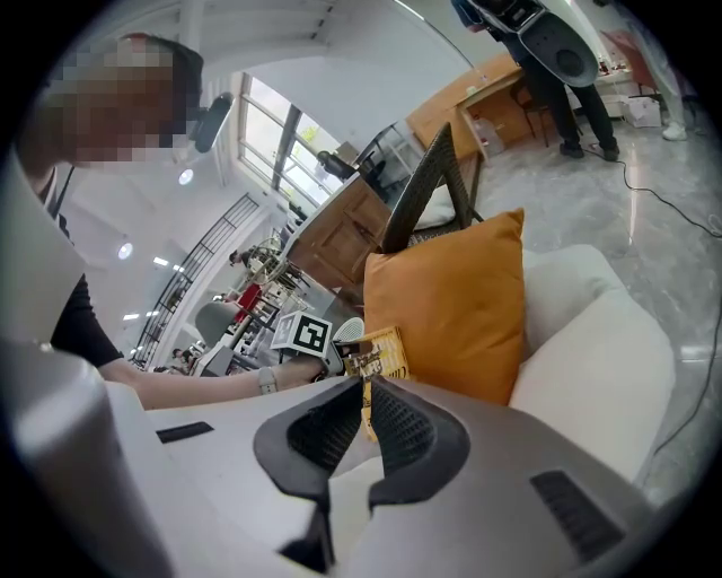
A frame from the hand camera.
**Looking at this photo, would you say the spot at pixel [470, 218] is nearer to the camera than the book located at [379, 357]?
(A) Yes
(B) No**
B

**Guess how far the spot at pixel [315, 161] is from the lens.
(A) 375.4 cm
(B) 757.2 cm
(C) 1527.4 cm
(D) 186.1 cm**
A

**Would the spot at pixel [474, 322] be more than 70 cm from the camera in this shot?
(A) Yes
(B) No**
B

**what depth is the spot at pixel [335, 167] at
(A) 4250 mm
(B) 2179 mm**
B

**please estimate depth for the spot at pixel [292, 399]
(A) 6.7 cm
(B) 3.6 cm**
A

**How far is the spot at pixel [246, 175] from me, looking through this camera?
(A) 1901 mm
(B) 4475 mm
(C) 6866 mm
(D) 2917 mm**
B

